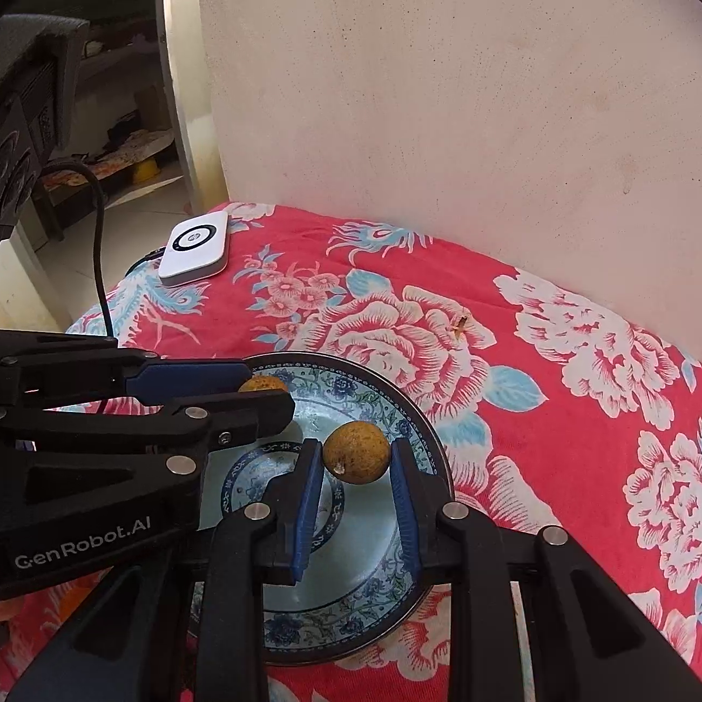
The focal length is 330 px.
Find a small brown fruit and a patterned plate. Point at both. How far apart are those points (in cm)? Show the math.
Small brown fruit: pixel (356, 452), depth ≈ 11.0 cm
Patterned plate: pixel (356, 591), depth ≈ 11.1 cm
Gap across the image ≈ 6.1 cm
Depth gap = 11.1 - 11.0 = 0.1 cm
Total distance = √(gap across the image² + depth gap²) = √(6.1² + 0.1²) = 6.1 cm
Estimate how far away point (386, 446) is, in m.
0.114
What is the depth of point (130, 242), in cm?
135.6
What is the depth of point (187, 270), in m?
0.226
